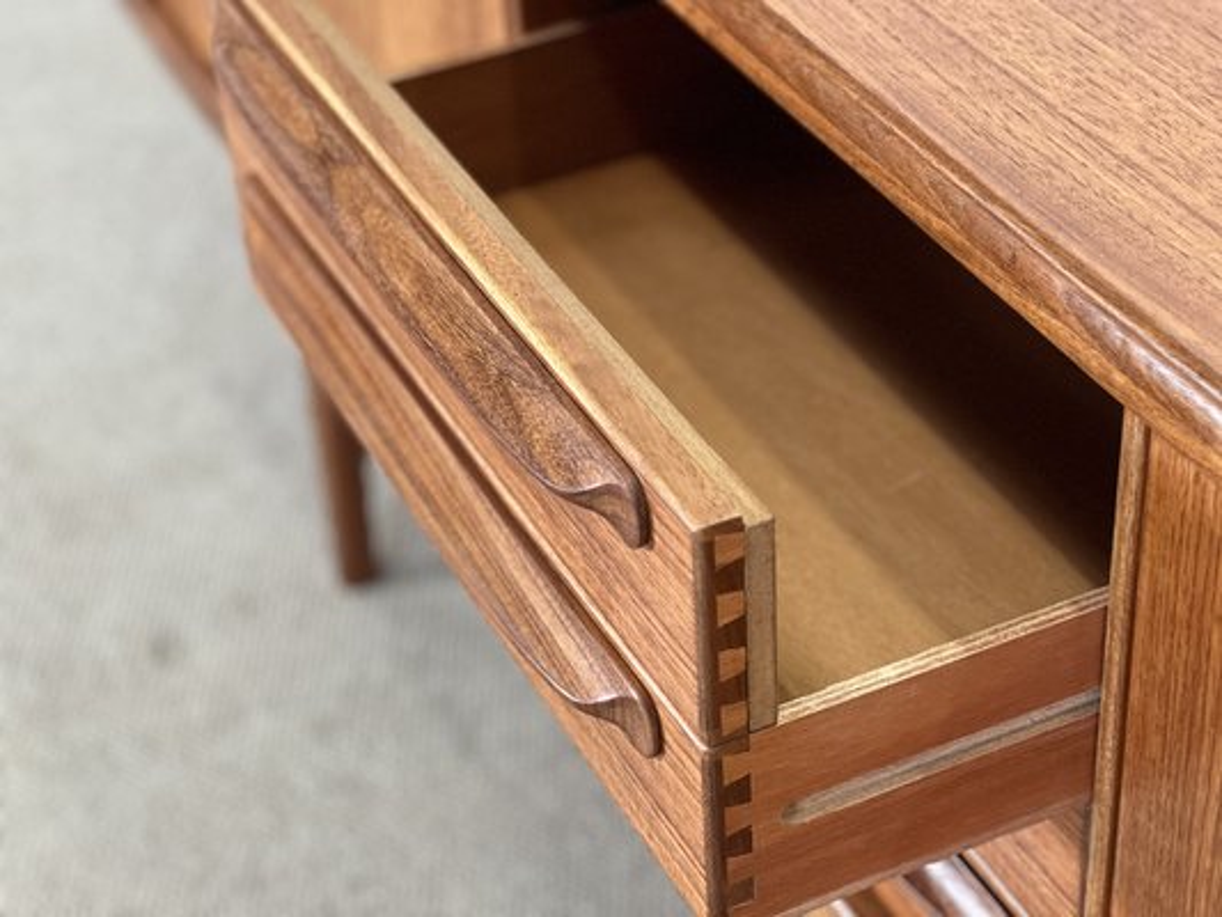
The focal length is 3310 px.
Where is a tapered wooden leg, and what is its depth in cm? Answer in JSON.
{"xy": [342, 489], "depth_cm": 229.2}
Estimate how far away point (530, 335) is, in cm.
146.4
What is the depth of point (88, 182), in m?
2.903
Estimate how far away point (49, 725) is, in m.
2.245
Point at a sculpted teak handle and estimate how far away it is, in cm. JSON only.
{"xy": [494, 530], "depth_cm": 159.3}
